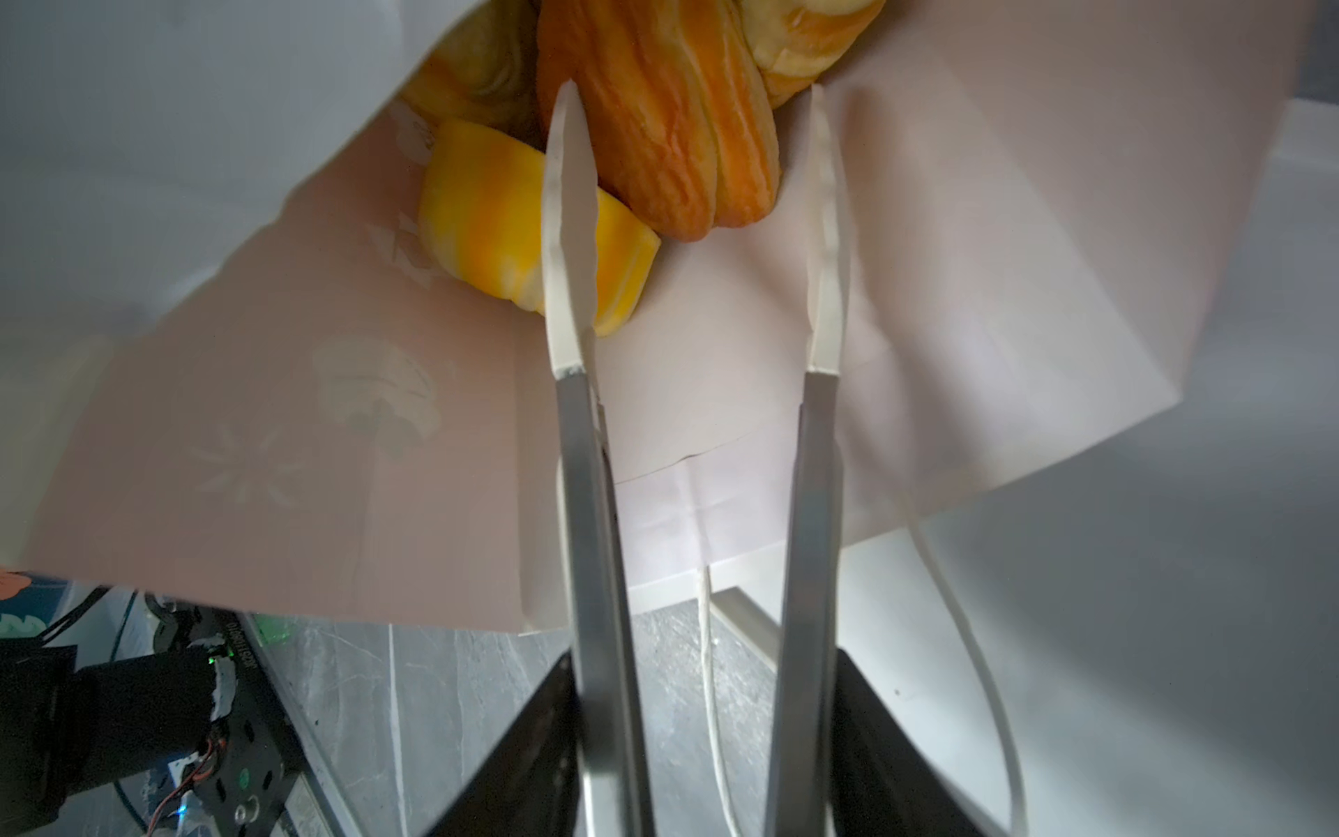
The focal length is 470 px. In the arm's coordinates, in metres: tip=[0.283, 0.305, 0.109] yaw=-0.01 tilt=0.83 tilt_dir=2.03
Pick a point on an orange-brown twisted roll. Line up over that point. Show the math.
Orange-brown twisted roll: pixel (674, 123)
Spot straight below the gripper: (695, 672)
Offset right in the image ~ -0.008 m
Offset up in the image ~ 0.132 m
Image right, in the arm's axes = (cos(yaw), sin(yaw)) = (cos(-0.01), sin(-0.01)) = (1.000, -0.010)
Image up, in the arm's axes = (-sin(yaw), cos(yaw)) = (0.010, 1.000)
Move = offset right * image right + offset up * image up = -0.008 * (1.000, -0.010) + 0.132 * (0.010, 1.000) = (-0.007, 0.132) m
Goal = tip + move = (0.283, 0.305) + (-0.007, 0.132) = (0.276, 0.437) m
Distance to move = sqrt((-0.007)**2 + 0.132**2) = 0.132 m
Already lined up (within 0.02 m)? 0.132 >= 0.02, so no
